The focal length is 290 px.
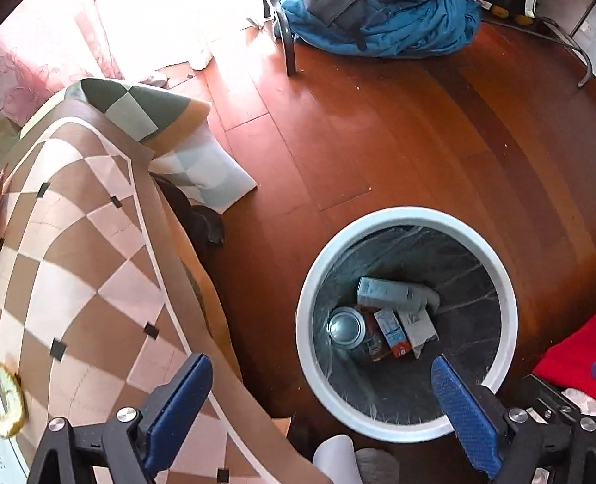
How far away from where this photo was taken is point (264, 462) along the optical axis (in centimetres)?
18.3

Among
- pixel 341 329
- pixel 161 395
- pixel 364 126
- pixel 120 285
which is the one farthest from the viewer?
pixel 364 126

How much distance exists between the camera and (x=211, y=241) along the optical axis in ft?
1.858

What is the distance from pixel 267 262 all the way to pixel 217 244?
0.117m

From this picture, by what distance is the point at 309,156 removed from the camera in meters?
0.626

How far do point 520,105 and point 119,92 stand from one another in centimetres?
103.2

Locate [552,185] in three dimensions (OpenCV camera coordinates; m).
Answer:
(0.713, -0.191, 0.553)

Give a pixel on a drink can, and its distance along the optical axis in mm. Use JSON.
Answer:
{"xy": [346, 327], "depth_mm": 394}

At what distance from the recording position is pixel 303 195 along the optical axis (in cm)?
60.0

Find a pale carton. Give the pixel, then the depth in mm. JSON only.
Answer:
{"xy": [388, 292], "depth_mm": 426}

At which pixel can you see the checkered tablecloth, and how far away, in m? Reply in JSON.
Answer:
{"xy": [78, 285], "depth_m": 0.137}

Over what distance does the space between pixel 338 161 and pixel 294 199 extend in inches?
5.26

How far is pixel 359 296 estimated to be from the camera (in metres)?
0.445

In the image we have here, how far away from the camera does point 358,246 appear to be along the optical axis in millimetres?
294

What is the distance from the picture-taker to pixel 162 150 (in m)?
0.364

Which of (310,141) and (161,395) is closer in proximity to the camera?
(161,395)

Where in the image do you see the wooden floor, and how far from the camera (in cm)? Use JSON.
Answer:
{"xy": [411, 146], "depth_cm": 61.1}

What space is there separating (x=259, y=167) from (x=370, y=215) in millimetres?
407

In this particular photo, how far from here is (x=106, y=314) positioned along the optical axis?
147 millimetres

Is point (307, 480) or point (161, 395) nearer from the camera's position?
point (161, 395)

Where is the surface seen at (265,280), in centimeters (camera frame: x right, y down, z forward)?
(-6.6, 7.6, 55.9)
